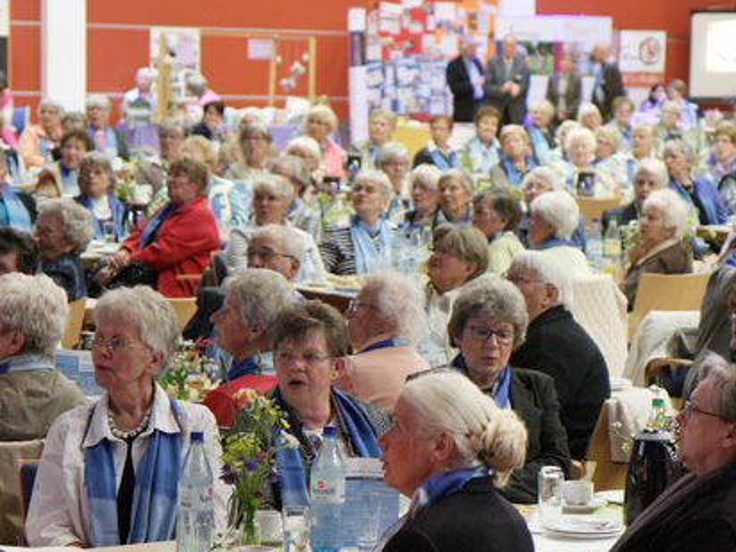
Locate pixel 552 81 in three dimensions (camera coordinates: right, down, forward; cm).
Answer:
(212, -224, 1916)

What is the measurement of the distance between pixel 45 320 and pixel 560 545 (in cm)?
159

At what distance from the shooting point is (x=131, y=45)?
18.9 m

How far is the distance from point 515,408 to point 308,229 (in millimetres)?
4867

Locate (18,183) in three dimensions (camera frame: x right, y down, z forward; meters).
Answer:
(-2.71, -0.72, 13.11)

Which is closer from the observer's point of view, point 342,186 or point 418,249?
point 418,249

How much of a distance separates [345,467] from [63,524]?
690 millimetres

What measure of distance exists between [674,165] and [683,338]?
4.84 m

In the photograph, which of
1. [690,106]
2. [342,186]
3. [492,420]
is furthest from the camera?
[690,106]

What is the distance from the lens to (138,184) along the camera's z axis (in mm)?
11708

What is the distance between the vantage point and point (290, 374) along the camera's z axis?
422cm

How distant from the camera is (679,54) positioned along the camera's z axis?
73.0 feet

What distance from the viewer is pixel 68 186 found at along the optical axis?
11.6 metres

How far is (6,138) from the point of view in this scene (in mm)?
15121

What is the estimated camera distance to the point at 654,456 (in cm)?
402

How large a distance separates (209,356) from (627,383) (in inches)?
62.4

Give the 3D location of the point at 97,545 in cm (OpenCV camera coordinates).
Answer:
(-64, 64, 396)

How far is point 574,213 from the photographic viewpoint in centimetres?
792

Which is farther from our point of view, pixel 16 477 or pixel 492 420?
pixel 16 477

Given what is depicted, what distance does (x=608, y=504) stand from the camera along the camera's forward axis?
437 cm

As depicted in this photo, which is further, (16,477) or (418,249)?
(418,249)

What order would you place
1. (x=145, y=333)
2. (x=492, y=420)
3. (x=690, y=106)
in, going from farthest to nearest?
(x=690, y=106), (x=145, y=333), (x=492, y=420)

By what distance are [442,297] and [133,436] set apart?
292 cm
